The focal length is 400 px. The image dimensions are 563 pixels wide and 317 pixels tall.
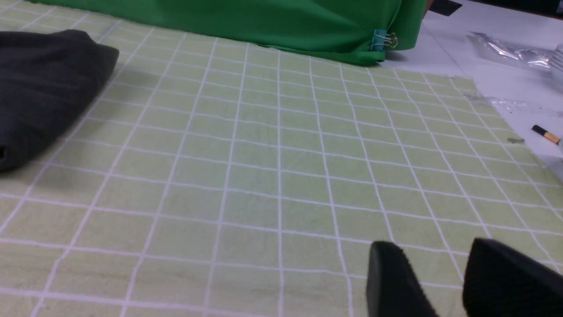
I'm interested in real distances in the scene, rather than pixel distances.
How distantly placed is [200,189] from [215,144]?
0.070 m

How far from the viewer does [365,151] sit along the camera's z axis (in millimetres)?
438

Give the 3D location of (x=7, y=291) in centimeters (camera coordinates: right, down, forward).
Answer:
(-16.7, 7.5, 23.6)

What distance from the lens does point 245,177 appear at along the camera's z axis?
0.366 metres

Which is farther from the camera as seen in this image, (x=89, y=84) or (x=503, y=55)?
(x=503, y=55)

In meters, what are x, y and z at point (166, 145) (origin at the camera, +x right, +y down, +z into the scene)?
(-0.117, -0.019, 0.380)

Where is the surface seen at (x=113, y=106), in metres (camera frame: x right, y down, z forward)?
(-0.179, -0.060, 0.408)

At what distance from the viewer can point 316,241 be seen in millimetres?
319

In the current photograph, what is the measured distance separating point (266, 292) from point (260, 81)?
12.47 inches

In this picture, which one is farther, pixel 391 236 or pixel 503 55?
pixel 503 55

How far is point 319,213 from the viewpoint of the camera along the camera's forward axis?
346 mm

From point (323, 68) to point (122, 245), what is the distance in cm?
40.8

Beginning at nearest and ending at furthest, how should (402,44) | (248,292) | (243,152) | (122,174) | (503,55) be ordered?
(248,292) < (122,174) < (243,152) < (402,44) < (503,55)

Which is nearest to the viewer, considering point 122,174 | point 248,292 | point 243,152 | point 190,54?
point 248,292

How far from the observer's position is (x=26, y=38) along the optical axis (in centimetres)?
41.1

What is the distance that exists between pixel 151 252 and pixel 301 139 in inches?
8.22

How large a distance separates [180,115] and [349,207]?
0.203m

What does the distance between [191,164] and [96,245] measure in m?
0.115

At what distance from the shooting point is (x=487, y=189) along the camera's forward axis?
1.383 ft

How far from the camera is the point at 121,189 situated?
324 mm

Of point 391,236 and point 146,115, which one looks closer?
point 391,236

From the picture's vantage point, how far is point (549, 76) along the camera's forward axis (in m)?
0.748

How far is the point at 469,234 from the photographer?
0.360 m
